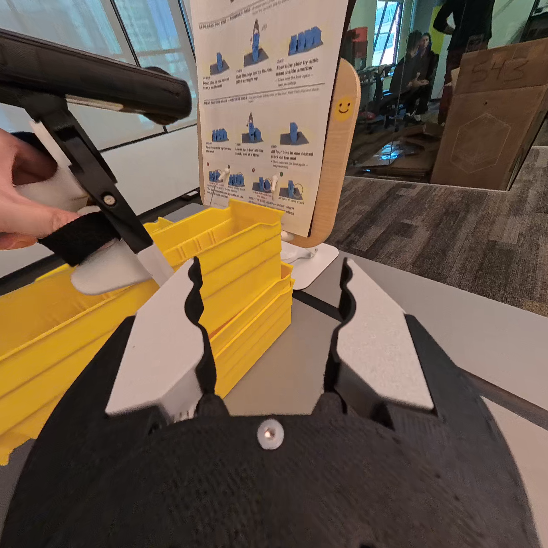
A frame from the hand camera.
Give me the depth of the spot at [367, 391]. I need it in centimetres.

I'd say 6.3 cm.

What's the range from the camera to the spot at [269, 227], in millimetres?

It's about 254 mm away.

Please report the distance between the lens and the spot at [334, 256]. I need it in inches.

Close to 20.6 in.

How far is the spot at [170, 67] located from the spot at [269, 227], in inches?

My estimate is 137.8 in.

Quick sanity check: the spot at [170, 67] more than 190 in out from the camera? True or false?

false

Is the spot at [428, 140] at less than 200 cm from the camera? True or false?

false

